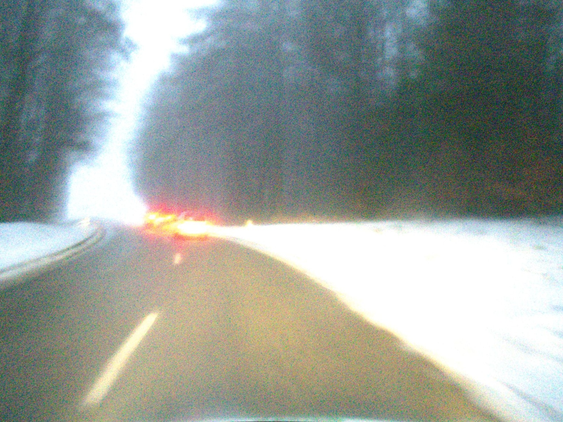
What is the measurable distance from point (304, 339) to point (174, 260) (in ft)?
35.4

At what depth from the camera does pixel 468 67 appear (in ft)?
49.1

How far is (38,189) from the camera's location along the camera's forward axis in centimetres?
4091

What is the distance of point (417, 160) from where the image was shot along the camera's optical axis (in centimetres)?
1973

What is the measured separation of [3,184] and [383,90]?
19.3 meters

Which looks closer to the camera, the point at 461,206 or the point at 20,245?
the point at 461,206

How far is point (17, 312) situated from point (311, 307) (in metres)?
4.26

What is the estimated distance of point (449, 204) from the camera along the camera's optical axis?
17.0m

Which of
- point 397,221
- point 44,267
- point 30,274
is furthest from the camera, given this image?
point 397,221

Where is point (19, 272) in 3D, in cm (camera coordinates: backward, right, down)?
(-1279, -596, 132)

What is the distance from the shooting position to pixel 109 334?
6655 millimetres

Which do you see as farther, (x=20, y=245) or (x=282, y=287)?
(x=20, y=245)

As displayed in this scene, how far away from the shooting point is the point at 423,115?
65.0 ft

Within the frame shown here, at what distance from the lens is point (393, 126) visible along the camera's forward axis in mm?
23530

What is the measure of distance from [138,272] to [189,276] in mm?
1374

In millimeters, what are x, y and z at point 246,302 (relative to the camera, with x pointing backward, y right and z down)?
(-9068, -563, 1401)

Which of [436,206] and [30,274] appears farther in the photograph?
[436,206]

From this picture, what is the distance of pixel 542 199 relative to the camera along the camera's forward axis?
12.5 meters

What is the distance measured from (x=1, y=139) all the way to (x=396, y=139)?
19430mm

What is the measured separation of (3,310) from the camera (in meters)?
8.12

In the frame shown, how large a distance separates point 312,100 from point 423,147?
307 inches

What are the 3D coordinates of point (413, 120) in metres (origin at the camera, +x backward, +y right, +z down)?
(-24.25, 5.61, -3.66)

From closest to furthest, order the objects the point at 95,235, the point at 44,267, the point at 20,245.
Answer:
the point at 44,267 < the point at 20,245 < the point at 95,235
